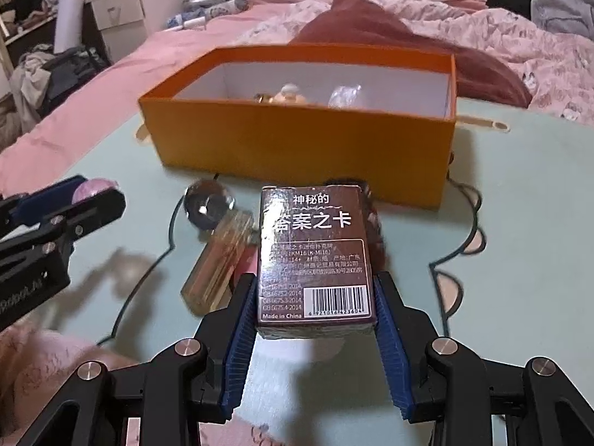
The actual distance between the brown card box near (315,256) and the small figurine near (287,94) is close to 21cm.
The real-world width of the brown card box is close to 4cm.
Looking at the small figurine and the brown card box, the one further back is the small figurine.
